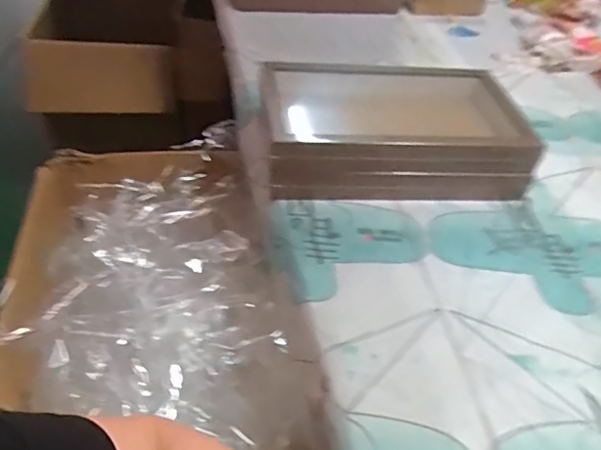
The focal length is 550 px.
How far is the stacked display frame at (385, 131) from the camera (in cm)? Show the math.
Edge pixels: (268, 138), (539, 138)
Real size ≈ 37.6 cm
Size in the image = 539 - 268 = 271 px
Depth = focal length · real size / size in the image = 550 · 37.6 / 271 = 76.3 cm
